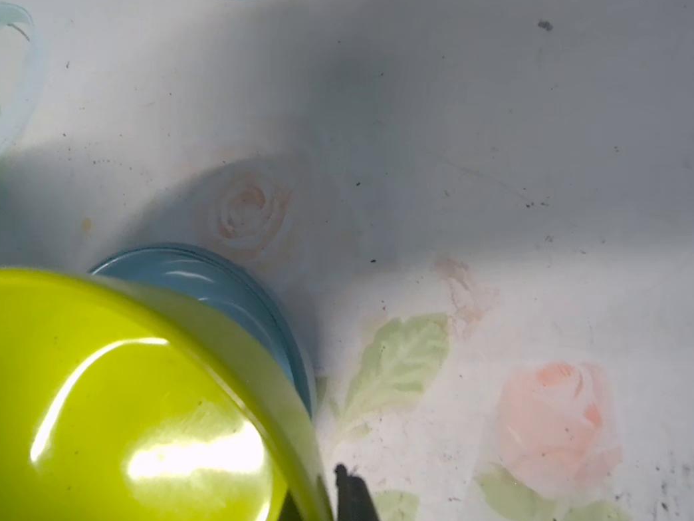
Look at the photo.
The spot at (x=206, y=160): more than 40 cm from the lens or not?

no

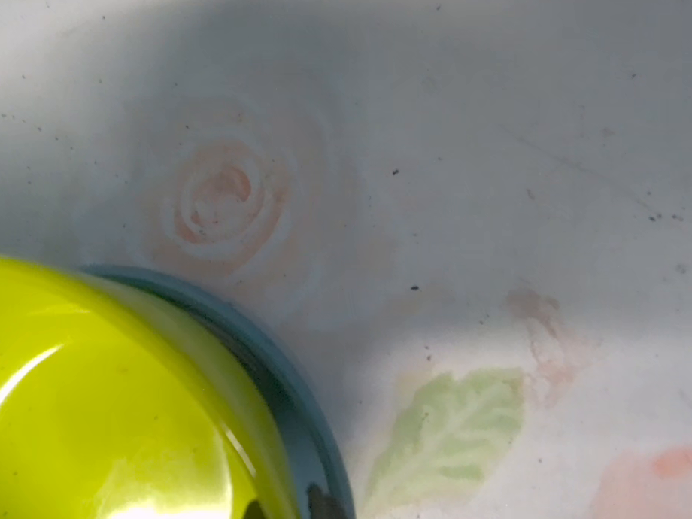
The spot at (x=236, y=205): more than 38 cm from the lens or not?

no

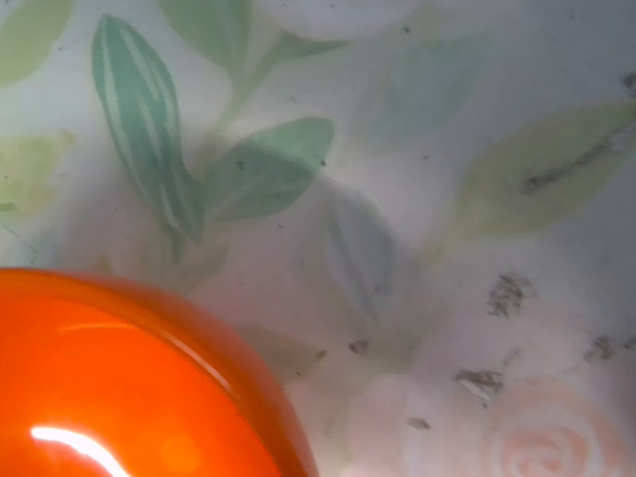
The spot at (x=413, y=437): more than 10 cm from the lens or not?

yes

